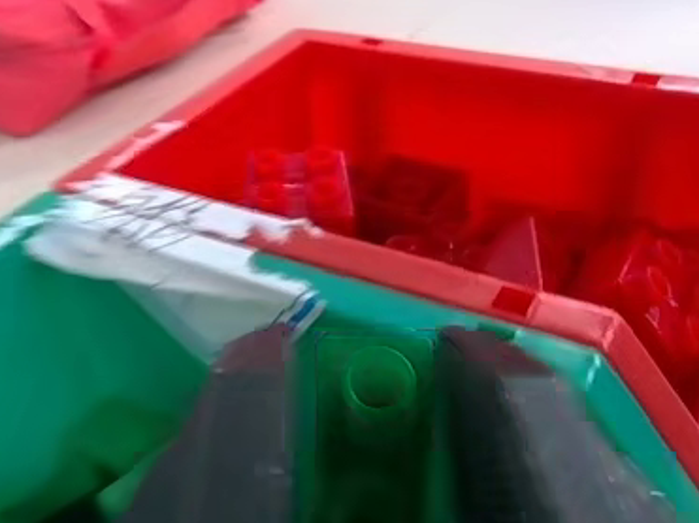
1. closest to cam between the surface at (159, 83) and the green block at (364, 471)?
green block at (364, 471)
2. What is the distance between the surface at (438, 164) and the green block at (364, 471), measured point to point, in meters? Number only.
0.181
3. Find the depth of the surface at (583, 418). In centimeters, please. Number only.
7.0
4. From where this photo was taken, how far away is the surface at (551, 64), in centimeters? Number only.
24.2
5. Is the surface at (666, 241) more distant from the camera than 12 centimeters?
yes
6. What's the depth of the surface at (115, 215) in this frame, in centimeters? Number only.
17.7
